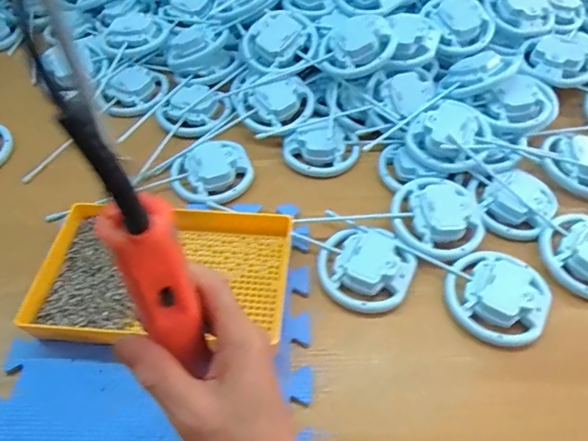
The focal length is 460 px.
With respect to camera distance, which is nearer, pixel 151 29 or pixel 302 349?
pixel 302 349

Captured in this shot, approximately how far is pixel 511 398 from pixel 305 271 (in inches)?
9.18

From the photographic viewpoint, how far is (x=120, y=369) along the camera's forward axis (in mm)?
434

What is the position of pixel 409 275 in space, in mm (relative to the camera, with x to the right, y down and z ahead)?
(122, 58, 487)

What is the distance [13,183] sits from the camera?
1.994ft

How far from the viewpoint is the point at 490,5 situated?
684 mm

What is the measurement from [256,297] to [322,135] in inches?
9.43

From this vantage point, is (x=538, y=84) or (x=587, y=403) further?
(x=538, y=84)

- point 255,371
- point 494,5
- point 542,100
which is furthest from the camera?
point 494,5

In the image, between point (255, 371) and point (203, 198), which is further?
point (203, 198)

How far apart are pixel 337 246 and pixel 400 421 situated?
189mm

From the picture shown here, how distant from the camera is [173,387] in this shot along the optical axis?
0.808 feet

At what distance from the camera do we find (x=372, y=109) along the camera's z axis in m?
0.614

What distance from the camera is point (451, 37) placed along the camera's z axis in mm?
643

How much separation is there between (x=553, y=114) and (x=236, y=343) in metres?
0.544

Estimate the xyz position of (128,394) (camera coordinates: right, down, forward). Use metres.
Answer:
(-0.150, 0.158, 0.421)

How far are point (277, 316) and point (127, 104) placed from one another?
16.19 inches

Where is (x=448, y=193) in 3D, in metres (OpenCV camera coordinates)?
(0.173, -0.030, 0.515)

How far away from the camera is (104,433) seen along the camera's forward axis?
40.1 cm

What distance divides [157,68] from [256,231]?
36.1 centimetres

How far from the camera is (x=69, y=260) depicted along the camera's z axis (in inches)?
19.37

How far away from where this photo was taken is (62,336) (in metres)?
0.427

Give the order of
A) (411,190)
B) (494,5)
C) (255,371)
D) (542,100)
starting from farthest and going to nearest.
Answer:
(494,5), (542,100), (411,190), (255,371)
